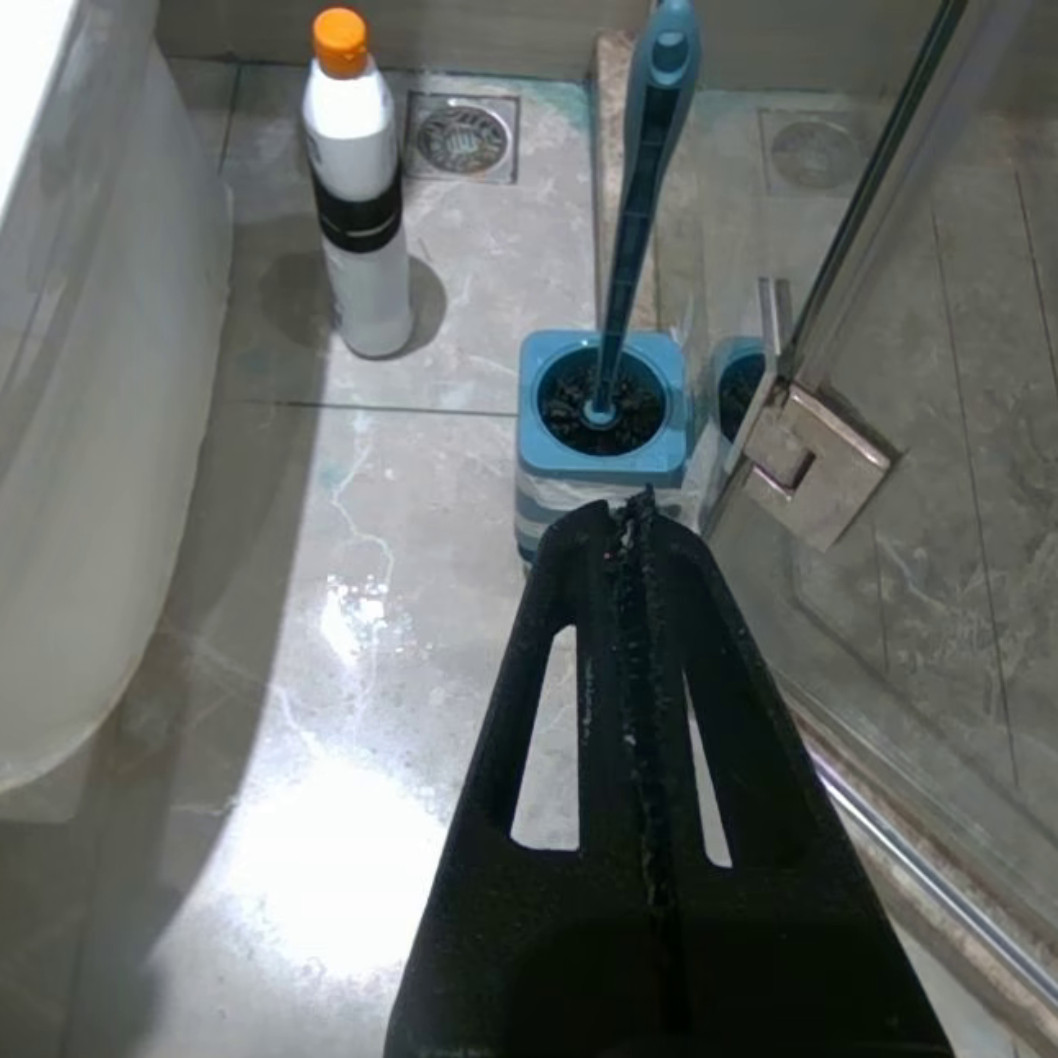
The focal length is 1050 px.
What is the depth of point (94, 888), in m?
0.674
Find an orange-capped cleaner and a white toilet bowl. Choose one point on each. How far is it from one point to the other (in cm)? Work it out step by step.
Orange-capped cleaner: pixel (357, 190), depth ~ 68.5 cm
White toilet bowl: pixel (5, 410), depth ~ 41.2 cm
Gap across the image ~ 21.5 cm
Depth gap = 68.5 - 41.2 = 27.3 cm
Distance = sqrt(gap across the image**2 + depth gap**2) = sqrt(21.5**2 + 27.3**2) = 34.7 cm
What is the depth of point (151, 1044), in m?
0.638
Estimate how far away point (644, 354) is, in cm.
64.7
